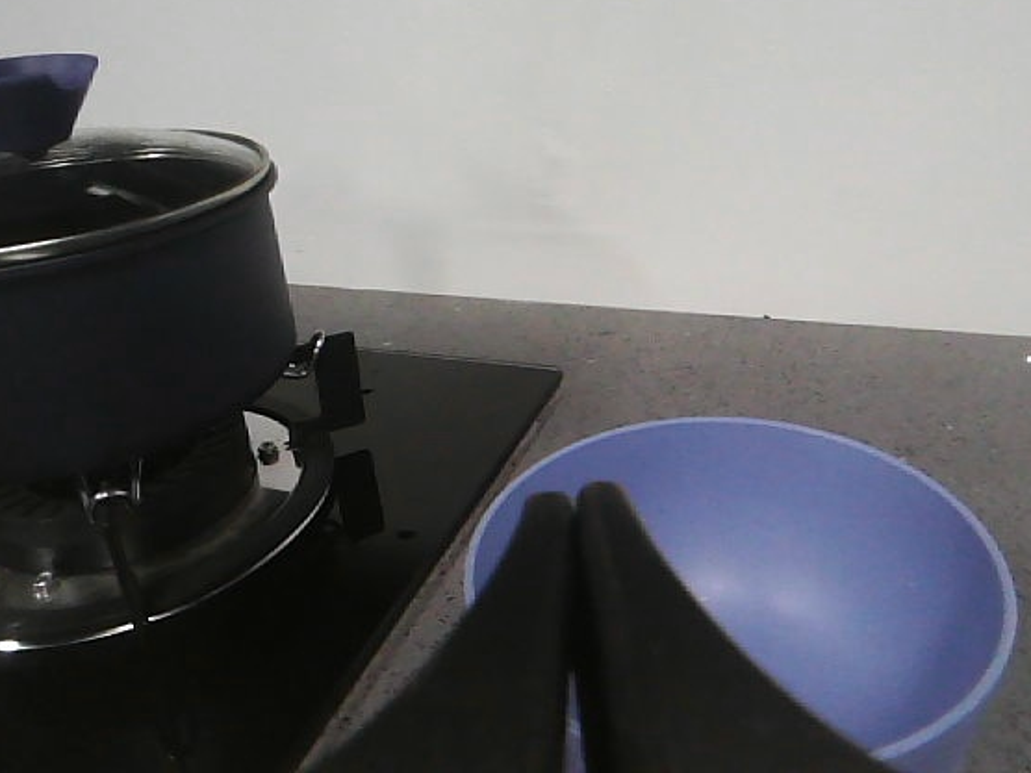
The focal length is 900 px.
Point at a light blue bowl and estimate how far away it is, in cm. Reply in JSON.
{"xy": [853, 577], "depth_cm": 29.8}
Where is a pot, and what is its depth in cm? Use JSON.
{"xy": [136, 319], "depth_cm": 31.7}
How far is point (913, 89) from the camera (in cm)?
50.7
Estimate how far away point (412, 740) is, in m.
0.064
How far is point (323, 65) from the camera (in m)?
0.596
